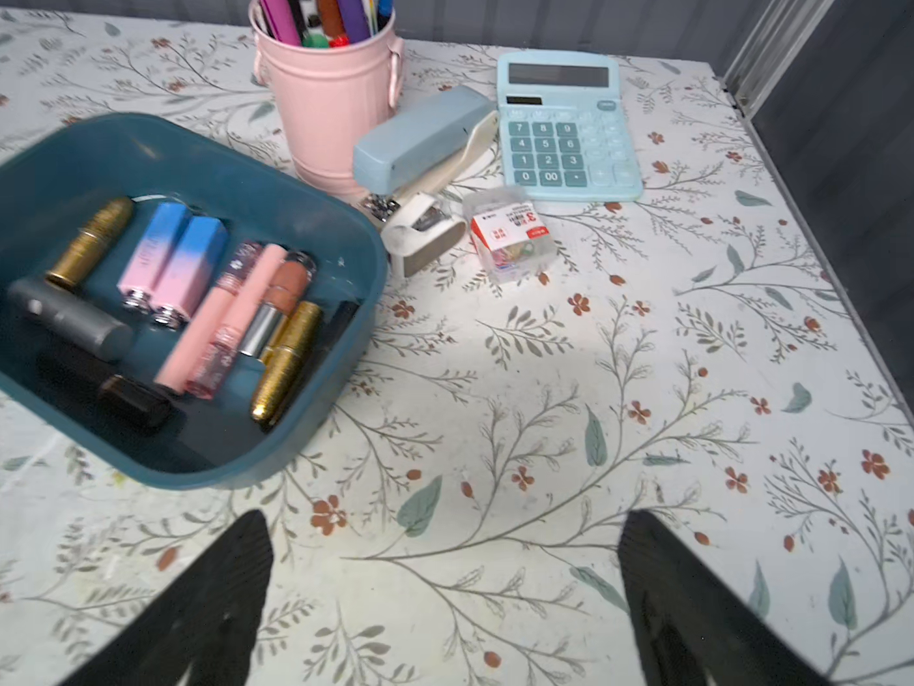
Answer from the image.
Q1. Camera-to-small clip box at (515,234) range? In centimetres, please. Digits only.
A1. 32.3

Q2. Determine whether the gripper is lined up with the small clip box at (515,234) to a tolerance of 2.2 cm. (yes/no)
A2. no

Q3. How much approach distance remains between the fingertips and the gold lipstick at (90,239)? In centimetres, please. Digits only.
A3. 21.8

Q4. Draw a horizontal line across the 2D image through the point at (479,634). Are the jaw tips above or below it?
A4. above

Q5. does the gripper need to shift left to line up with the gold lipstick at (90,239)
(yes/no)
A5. yes

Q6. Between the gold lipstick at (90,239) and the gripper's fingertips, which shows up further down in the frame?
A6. the gripper's fingertips

